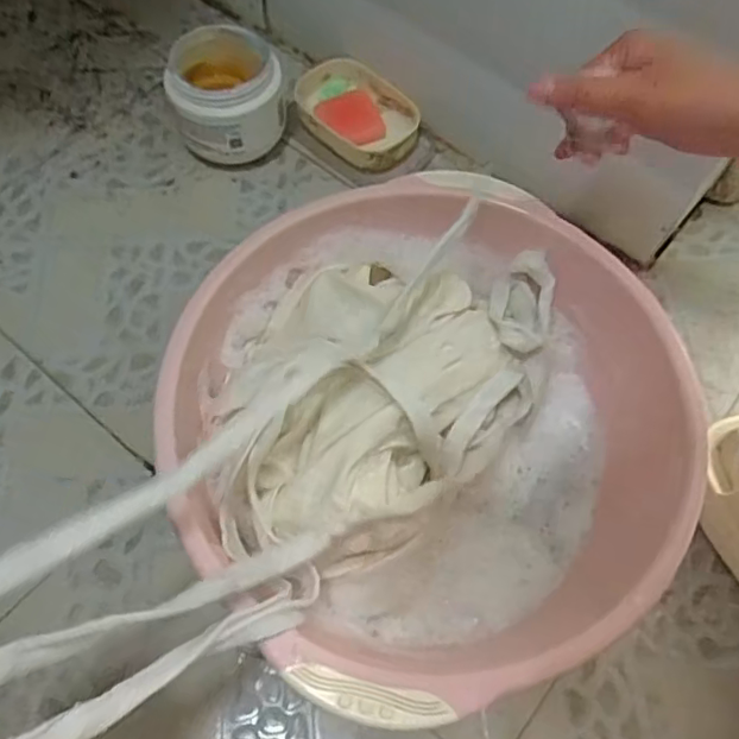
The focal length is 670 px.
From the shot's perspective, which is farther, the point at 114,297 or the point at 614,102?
the point at 114,297

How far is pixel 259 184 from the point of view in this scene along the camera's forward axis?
62.1cm

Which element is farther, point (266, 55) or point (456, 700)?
point (266, 55)

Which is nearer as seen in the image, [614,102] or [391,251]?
[614,102]

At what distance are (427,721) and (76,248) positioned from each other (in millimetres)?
474

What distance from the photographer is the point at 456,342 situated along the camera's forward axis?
0.42 meters

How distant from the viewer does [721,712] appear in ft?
1.40

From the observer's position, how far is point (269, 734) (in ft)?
1.37

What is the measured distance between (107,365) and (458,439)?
29.2cm

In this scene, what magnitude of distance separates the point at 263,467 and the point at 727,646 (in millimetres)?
334

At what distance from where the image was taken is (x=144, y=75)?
679mm

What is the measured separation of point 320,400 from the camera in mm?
401

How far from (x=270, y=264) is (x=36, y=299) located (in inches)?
9.31

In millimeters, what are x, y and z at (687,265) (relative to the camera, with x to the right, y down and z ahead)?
(282, -92, 591)

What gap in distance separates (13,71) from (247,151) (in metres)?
0.28

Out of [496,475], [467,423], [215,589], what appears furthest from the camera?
[496,475]

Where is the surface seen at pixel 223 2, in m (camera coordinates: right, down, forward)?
(-0.158, -0.399, 0.724)

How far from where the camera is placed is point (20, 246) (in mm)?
575

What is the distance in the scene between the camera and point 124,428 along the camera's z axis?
1.666 feet

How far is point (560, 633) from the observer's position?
1.310 ft

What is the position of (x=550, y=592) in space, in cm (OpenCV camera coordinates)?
(11.6, 14.2, 42.5)

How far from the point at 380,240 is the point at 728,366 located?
1.025 ft

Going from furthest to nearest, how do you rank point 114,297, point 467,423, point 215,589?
point 114,297 > point 467,423 > point 215,589
